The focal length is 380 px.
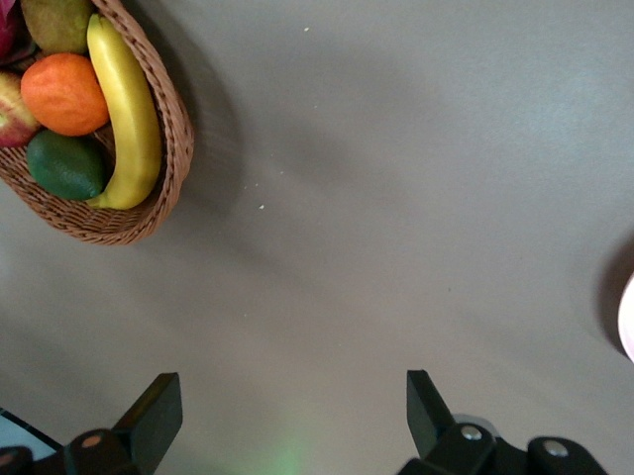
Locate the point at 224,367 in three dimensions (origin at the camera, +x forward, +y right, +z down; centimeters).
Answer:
(52.9, -13.2, 17.8)

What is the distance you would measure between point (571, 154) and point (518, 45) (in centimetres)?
10.3

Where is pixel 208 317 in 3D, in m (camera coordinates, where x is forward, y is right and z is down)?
(0.501, -0.145, 0.102)

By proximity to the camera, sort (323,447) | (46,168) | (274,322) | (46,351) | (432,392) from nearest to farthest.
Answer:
1. (432,392)
2. (46,168)
3. (274,322)
4. (323,447)
5. (46,351)

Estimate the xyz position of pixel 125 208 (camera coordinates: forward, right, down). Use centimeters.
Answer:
(41.3, -21.0, -3.3)

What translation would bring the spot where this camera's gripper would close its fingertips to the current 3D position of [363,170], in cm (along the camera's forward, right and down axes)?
(21.2, 5.4, -12.7)

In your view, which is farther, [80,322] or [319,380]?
[80,322]

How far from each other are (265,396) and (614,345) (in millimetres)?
415

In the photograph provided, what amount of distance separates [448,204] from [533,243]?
0.09 m

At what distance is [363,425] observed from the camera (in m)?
0.51

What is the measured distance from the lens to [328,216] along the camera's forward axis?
15.90 inches

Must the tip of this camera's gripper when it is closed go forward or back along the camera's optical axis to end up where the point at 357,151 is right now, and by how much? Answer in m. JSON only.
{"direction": "forward", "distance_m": 0.207}

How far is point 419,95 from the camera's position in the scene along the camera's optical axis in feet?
1.11

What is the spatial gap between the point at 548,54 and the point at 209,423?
2.044 feet

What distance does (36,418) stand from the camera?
2.305 ft

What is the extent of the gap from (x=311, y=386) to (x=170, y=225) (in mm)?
273

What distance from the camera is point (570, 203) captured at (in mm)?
340

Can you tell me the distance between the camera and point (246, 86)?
0.37 meters

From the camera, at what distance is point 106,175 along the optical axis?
404 millimetres

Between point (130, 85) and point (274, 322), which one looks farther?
point (274, 322)

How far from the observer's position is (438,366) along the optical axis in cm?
44.1

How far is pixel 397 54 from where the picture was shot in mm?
329

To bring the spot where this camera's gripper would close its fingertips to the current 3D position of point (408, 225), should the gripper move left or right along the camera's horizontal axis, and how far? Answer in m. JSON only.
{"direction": "right", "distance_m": 0.100}

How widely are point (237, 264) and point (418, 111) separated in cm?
26.3

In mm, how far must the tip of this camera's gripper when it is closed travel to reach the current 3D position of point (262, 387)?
396

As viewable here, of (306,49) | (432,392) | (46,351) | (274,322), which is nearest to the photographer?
(432,392)

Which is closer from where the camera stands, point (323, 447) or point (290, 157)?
point (290, 157)
